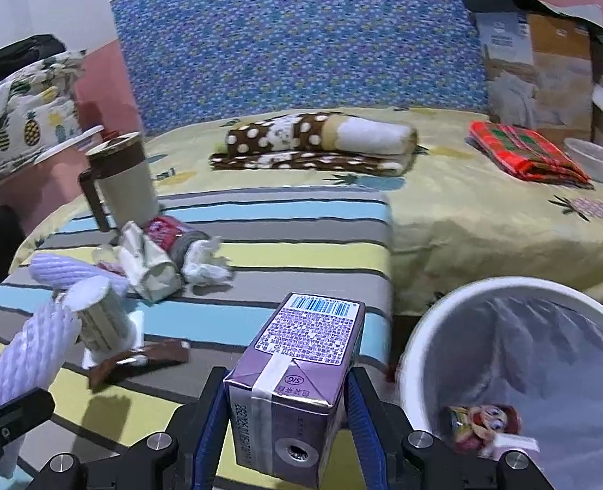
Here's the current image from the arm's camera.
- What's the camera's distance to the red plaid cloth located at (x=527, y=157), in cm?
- approximately 66.2 cm
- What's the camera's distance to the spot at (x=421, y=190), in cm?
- approximately 62.9 cm
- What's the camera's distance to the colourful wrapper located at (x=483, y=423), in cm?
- approximately 25.2 cm
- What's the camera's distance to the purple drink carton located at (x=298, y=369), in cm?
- approximately 10.4 cm
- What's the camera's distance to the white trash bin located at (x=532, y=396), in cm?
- approximately 26.9 cm
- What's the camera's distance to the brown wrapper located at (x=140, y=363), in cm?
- approximately 22.3 cm
